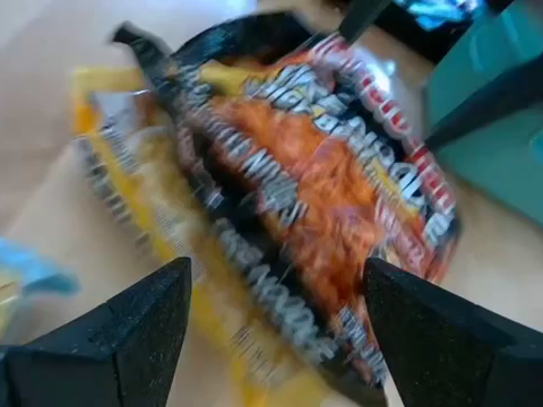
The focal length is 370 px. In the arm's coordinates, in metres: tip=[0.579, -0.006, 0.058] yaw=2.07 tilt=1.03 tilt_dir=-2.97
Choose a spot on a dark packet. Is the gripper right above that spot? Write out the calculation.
Dark packet: at (330, 180)
Going straight down, the gripper lands at: (264, 278)
Gap right in the picture: about 0.016 m
Gap up in the picture: about 0.032 m
Picture right, in the arm's axes = (cos(yaw), sin(yaw)) = (cos(2.07), sin(2.07)) = (-0.479, 0.878)
Picture up, in the arm's axes = (-sin(yaw), cos(yaw)) = (-0.878, -0.479)
Move = gap right * picture right + gap up * picture up = 0.016 * (-0.479, 0.878) + 0.032 * (-0.878, -0.479) = (-0.036, -0.001) m
Goal = tip + move = (0.579, -0.006) + (-0.036, -0.001) = (0.543, -0.007) m
Length of the move = sqrt((-0.036)^2 + (-0.001)^2) = 0.036 m
Lined up (within 0.02 m)? 0.036 >= 0.02, so no
